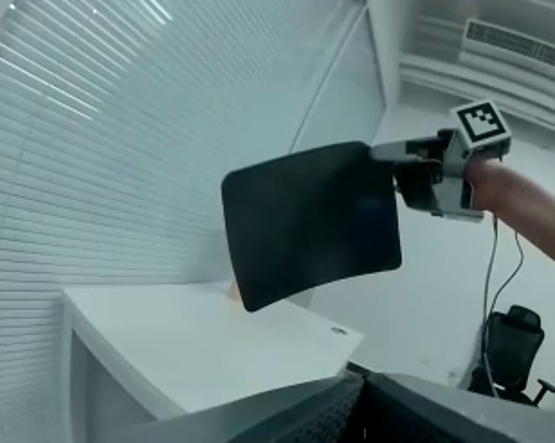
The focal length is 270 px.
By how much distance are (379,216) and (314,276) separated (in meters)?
0.13

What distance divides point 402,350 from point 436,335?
1.123 ft

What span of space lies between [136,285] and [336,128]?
4.572 ft

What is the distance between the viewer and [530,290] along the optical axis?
5.475ft

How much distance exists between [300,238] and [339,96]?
1445 millimetres

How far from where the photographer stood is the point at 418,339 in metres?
2.06

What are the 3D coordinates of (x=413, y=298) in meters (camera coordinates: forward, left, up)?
(2.133, -1.171, -0.692)

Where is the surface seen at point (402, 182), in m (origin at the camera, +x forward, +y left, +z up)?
(0.371, -0.182, 0.060)

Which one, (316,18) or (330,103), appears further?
(330,103)

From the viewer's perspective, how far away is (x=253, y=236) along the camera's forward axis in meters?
0.39

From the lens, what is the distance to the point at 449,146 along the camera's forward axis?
0.950ft

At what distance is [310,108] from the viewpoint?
4.405 ft

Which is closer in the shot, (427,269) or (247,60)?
(247,60)

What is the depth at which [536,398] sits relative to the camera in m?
1.22

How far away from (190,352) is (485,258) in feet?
7.91

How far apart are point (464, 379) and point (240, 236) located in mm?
2595

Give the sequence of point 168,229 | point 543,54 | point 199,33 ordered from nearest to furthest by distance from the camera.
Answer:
point 199,33 → point 168,229 → point 543,54

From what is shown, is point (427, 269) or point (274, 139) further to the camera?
point (427, 269)

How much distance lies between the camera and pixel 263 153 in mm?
1182

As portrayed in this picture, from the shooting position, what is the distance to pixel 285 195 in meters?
0.38

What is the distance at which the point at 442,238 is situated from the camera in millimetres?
2108

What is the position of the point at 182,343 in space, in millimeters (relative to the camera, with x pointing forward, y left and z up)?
(632, 234, -280)

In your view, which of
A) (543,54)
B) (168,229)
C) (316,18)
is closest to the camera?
(168,229)
